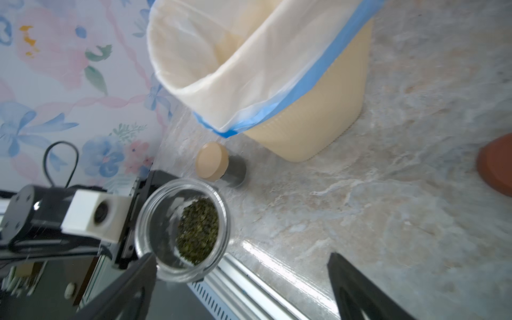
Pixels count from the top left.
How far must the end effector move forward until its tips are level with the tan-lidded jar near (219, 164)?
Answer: I'd say 26.7 centimeters.
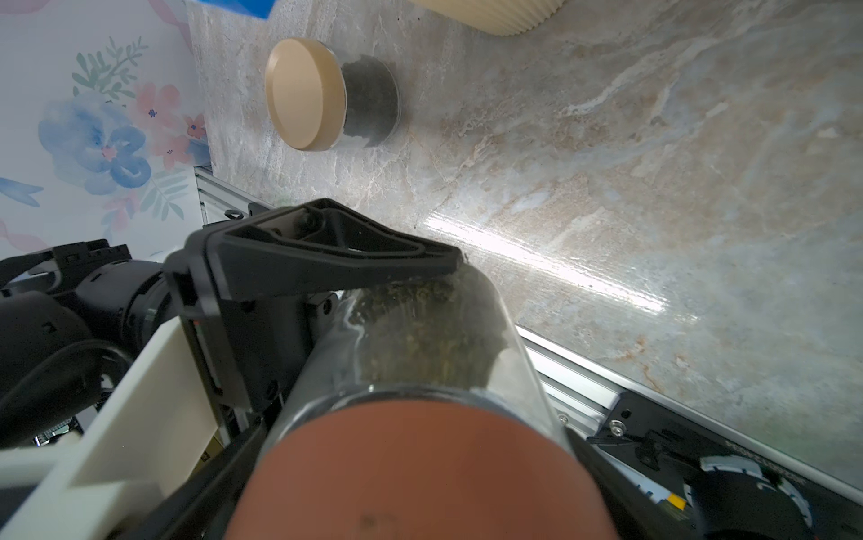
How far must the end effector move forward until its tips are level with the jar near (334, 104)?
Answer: I'd say 22.2 centimeters.
